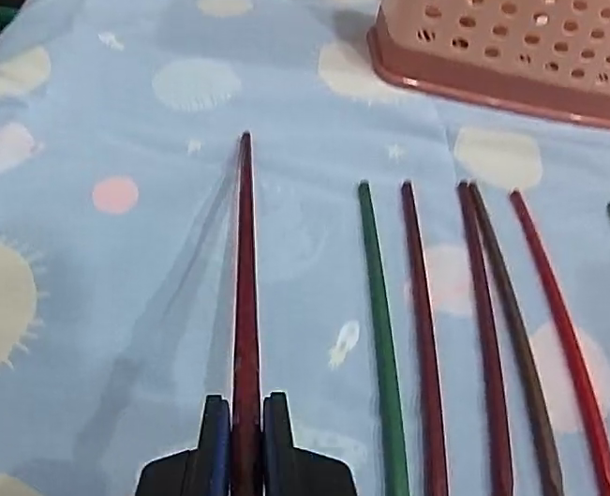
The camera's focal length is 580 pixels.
**distance from camera to pixel column 141, row 421? Round it.**
18 cm

**Give me the depth of pixel column 396, row 192. Round it.**
26 cm

**What's the 3D distance pixel column 396, row 192 to pixel column 23, row 73? Round it.**
20 cm

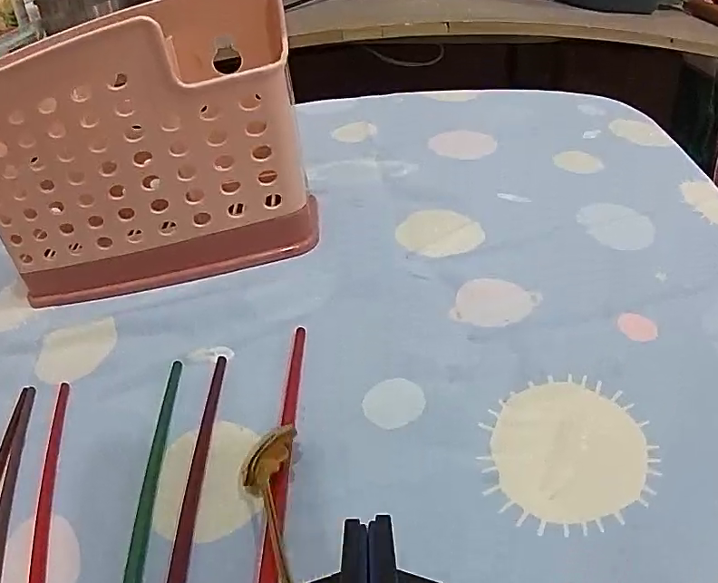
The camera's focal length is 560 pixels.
**distance from camera to pixel column 546, row 503? Round it.**
18 cm

**Give me the depth of pixel column 173, row 439. Round it.**
22 cm

**What's the 3D distance pixel column 434, row 439 to pixel column 546, row 503? Round it.**
5 cm

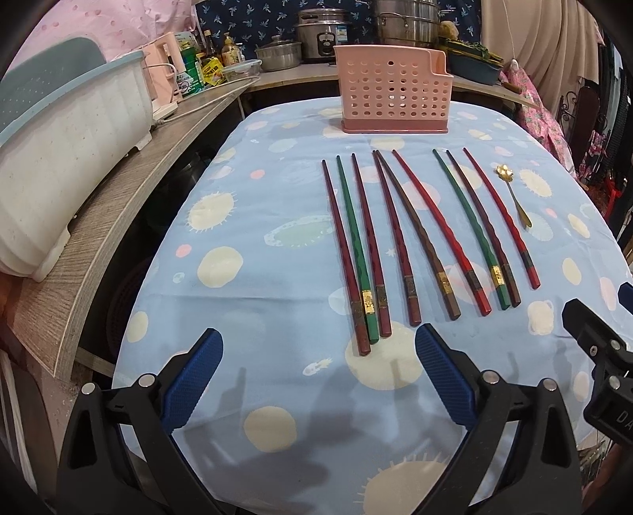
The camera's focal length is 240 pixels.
**distance from camera to pixel column 454, row 262? Round it.**
19 cm

**Give me the depth of pixel column 290, row 224. Round it.**
24 cm

**What's the 3D distance pixel column 290, row 224 to pixel column 322, row 84? Round it.**
62 cm

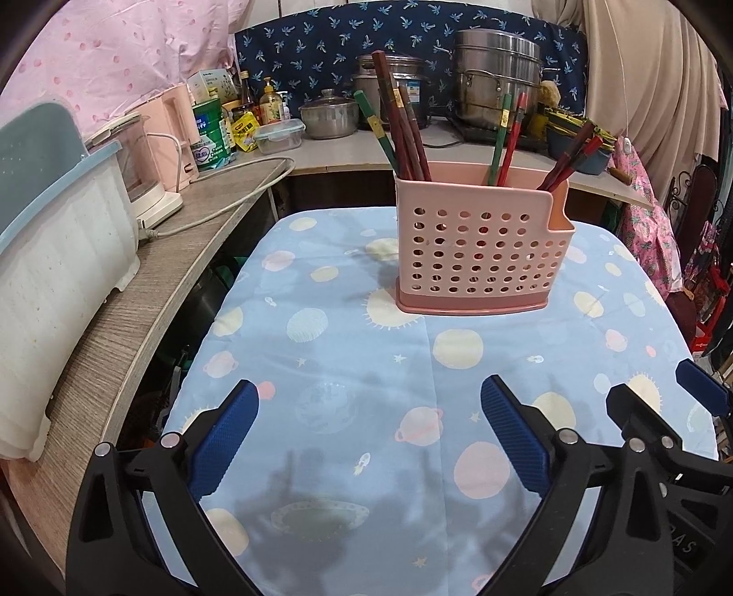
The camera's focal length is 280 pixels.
**distance from camera to pixel column 366, row 211? Round it.**
47 cm

**Give me the depth of pixel column 326, row 316. Round it.**
31 cm

**What's the 3D distance pixel column 402, row 297 to pixel column 311, row 520? Round it.**
23 cm

